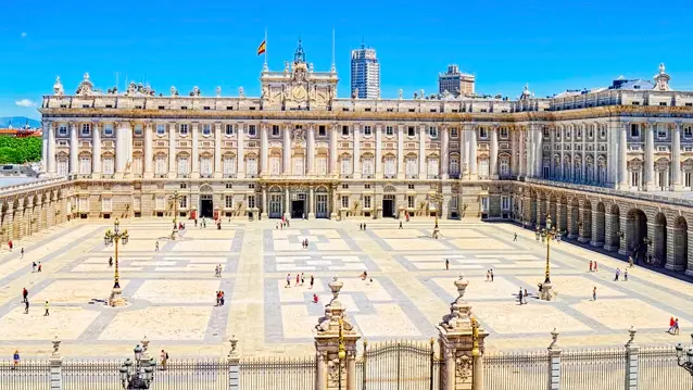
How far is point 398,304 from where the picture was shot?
48274 millimetres

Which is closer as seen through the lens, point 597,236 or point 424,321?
point 424,321

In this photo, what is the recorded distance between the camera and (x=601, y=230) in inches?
3080

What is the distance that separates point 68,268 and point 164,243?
17.2m

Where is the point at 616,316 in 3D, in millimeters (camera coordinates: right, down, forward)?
(14435, 6509, 45448)

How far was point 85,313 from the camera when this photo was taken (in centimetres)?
4564

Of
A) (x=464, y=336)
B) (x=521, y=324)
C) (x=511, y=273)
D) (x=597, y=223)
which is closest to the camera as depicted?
(x=464, y=336)

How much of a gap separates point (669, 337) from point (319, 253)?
3559 cm

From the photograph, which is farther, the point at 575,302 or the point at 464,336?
the point at 575,302

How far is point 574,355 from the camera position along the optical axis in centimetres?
2875

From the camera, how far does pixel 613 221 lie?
2964 inches

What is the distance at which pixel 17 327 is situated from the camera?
137ft

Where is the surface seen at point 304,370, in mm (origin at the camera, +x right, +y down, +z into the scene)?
(-1412, 5947, 28731)

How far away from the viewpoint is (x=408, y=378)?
101 feet

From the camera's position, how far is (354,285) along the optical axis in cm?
5499

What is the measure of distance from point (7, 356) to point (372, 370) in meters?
16.1

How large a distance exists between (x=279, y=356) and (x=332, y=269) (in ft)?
88.9

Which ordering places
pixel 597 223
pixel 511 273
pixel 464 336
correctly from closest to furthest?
pixel 464 336 < pixel 511 273 < pixel 597 223

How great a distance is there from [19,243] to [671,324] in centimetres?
5646

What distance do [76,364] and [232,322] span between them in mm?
15285

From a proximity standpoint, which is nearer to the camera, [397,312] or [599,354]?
[599,354]

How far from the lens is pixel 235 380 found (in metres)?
27.4

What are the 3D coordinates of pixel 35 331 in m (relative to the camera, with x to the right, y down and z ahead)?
(-14.95, 6.58, 40.86)
